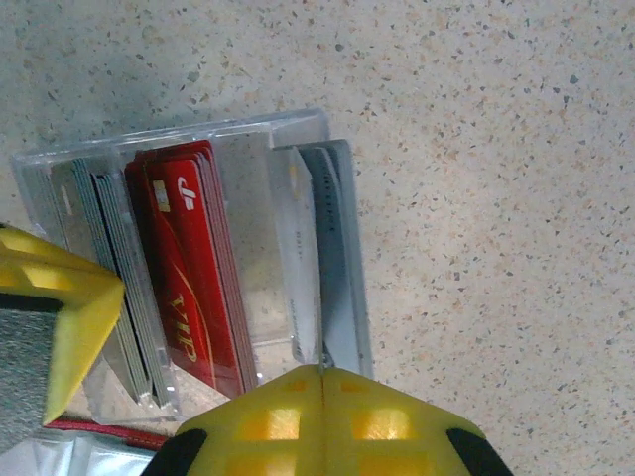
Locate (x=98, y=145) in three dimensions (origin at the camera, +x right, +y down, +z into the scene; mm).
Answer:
(-94, -41, 165)

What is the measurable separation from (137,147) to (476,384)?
210 millimetres

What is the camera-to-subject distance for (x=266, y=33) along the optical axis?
0.161 metres

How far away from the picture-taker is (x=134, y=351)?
0.135 metres

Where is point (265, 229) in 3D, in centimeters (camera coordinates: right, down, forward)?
(-2.5, -0.6, 18.1)

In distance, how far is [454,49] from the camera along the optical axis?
0.170 metres

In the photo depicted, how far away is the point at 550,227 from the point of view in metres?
0.196

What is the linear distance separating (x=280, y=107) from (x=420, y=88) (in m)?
0.063

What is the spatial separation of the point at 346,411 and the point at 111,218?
0.100 metres

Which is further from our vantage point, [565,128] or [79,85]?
[565,128]

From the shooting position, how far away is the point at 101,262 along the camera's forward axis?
0.128m

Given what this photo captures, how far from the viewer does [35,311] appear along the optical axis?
0.081 metres

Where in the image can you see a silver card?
[310, 248]

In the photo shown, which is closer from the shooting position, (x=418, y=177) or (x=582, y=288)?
(x=418, y=177)

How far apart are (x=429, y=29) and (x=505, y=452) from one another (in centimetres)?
23.5

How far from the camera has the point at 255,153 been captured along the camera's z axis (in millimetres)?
172

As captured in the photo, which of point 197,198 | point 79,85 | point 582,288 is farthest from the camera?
point 582,288

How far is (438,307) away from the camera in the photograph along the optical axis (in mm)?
200
